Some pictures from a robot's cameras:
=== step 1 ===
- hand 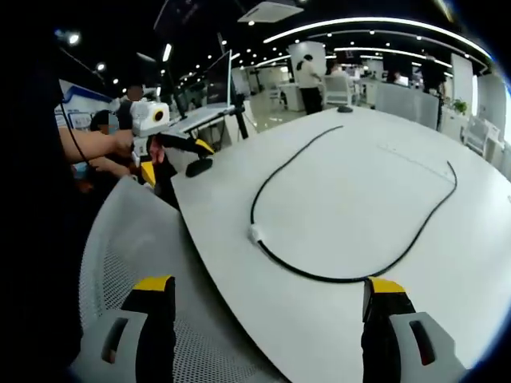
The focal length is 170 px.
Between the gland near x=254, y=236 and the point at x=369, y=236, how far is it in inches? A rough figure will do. 8 inches
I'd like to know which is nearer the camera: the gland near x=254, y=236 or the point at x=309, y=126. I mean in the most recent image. The gland near x=254, y=236 is the nearer one.
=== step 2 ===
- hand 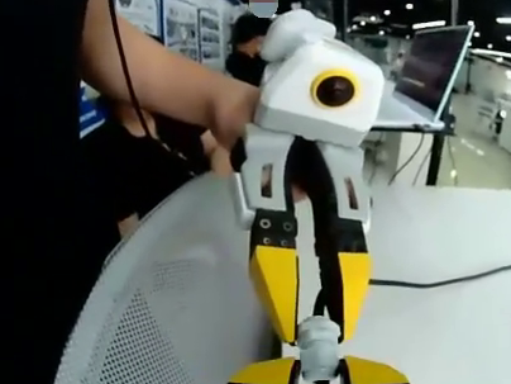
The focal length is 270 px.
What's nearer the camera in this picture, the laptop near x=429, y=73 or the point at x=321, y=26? The point at x=321, y=26, I think.
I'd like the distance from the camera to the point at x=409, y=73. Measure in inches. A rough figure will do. About 24 inches from the camera.
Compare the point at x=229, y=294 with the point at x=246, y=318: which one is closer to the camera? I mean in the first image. Looks like the point at x=246, y=318.
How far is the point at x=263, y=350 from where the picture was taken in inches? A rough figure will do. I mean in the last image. Roughly 10 inches.
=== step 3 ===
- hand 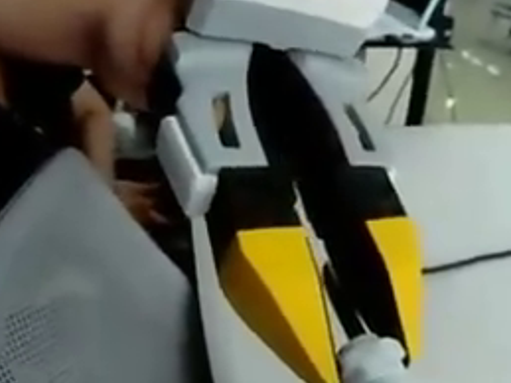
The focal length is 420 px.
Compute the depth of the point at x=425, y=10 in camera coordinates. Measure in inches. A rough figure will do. Depth: 19 inches.
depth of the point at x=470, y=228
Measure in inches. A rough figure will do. I'd estimate 16 inches.
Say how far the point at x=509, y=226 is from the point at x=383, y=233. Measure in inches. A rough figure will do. Straight line: 14 inches.
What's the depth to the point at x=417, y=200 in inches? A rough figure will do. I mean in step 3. Maybe 18 inches.
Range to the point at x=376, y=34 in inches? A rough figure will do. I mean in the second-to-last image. About 164 inches.
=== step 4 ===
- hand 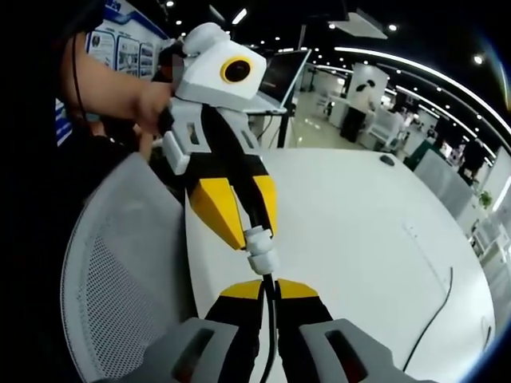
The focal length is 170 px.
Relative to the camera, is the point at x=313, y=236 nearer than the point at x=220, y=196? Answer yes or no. No.
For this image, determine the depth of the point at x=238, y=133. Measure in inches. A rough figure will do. Its depth is about 6 inches.
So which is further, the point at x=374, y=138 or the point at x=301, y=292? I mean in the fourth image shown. Probably the point at x=374, y=138.
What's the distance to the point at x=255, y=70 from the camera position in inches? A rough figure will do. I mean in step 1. Its depth is about 180 inches.
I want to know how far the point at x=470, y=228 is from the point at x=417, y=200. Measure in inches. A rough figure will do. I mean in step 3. ~3 inches
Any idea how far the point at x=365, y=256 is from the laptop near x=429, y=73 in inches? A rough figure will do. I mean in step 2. The distance is about 23 inches.
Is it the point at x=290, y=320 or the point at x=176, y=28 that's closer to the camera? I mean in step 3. Going with the point at x=290, y=320.
